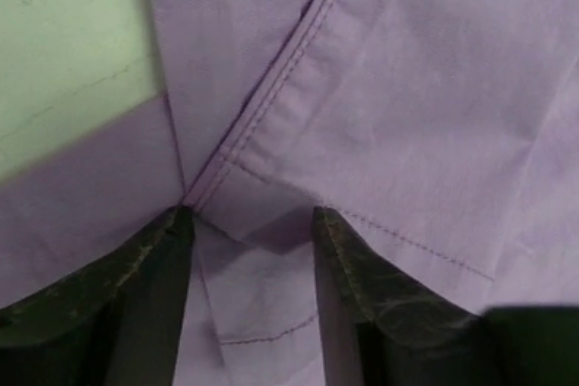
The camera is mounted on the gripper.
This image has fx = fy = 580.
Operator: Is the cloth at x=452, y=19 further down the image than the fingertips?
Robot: no
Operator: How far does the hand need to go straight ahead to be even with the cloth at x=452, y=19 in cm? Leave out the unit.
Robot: 3.5
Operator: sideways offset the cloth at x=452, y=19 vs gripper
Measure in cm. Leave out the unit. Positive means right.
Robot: 5.0
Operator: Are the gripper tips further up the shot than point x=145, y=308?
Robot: yes
